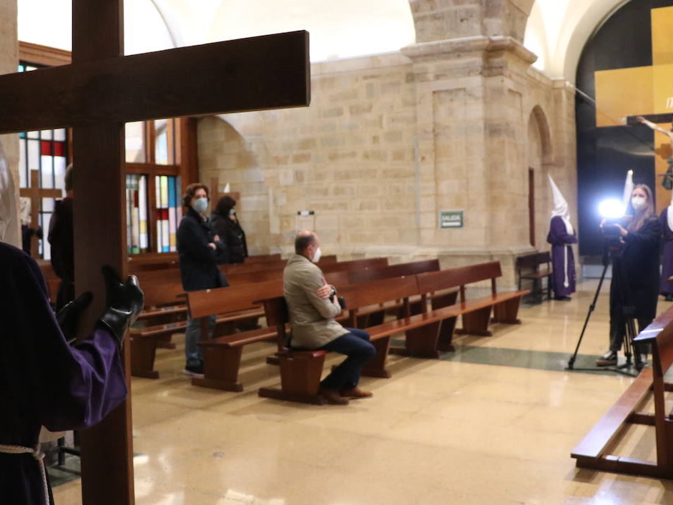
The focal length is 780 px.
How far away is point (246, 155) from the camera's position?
14.1 metres

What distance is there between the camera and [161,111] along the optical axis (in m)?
1.74

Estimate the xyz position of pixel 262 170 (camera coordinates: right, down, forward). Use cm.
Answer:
(-133, -147, 1392)

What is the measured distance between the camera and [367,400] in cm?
579

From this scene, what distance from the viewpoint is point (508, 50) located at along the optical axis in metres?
11.4

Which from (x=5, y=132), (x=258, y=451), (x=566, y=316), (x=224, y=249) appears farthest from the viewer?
(x=566, y=316)

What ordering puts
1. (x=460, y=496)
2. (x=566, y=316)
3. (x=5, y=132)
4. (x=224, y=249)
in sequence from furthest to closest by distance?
1. (x=566, y=316)
2. (x=224, y=249)
3. (x=460, y=496)
4. (x=5, y=132)

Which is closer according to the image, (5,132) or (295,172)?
(5,132)

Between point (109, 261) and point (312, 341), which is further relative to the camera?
point (312, 341)

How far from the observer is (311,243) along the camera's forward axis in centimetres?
573

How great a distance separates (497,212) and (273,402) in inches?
266

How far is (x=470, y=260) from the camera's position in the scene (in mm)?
11463

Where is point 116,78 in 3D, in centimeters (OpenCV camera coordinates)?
(-51, -40, 177)

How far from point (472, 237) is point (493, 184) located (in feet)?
2.80

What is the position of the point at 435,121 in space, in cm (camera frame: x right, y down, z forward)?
(146, -195, 1170)

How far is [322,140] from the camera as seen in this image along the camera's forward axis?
13408 millimetres

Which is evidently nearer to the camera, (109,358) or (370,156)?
(109,358)

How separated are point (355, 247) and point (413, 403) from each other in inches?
299

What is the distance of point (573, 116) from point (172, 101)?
636 inches

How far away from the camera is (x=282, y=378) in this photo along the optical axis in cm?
581

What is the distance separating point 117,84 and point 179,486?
2.72 meters

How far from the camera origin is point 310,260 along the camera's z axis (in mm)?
5783

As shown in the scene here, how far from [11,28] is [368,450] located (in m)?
3.14
